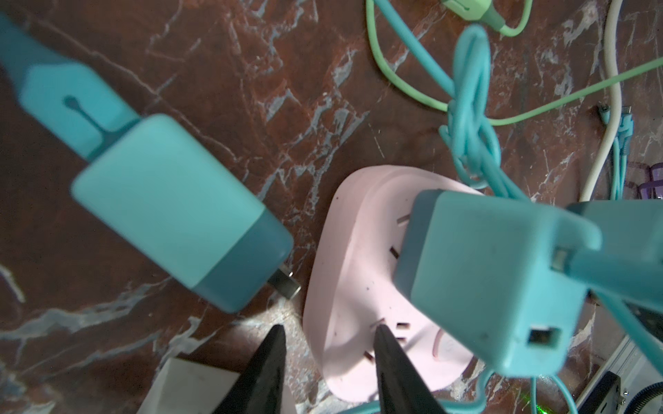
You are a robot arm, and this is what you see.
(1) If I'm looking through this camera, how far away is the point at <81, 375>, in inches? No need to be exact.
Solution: 3
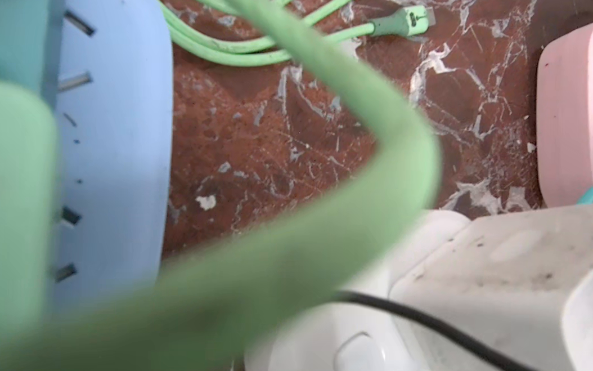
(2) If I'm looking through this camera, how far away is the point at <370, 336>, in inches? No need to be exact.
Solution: 5
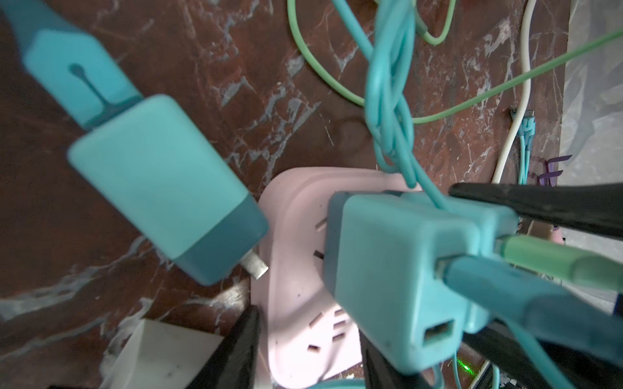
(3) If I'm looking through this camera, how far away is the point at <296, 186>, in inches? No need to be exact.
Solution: 3
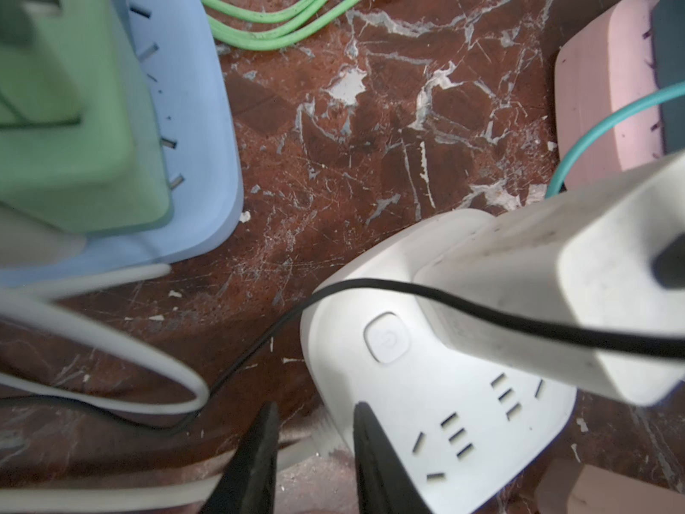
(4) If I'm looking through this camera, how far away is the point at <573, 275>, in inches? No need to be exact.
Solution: 2
